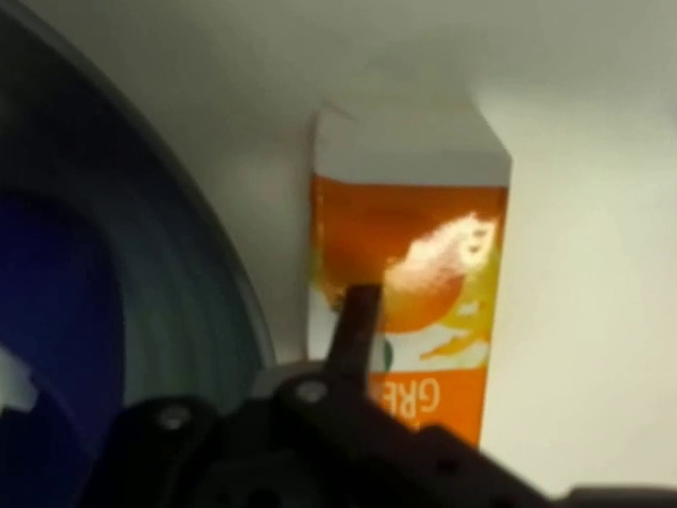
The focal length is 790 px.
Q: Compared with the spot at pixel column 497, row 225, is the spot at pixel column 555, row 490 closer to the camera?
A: no
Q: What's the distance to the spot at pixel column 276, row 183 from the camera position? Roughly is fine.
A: roughly 8 inches
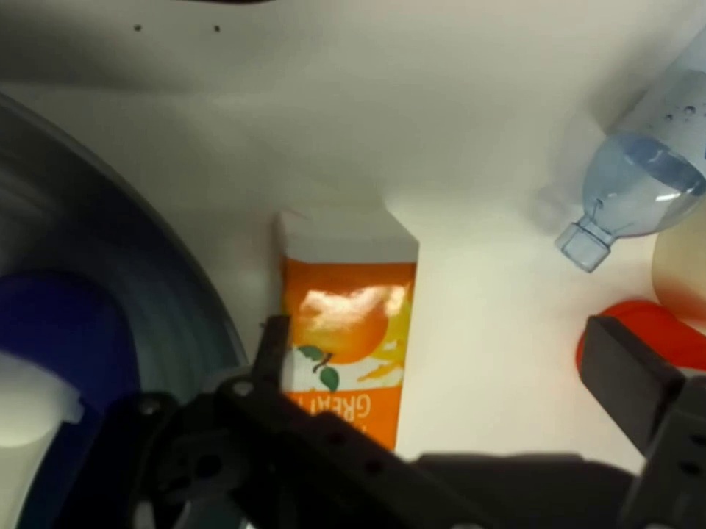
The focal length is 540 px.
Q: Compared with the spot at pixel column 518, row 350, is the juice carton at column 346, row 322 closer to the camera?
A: yes
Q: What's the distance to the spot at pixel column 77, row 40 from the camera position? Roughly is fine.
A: roughly 6 inches
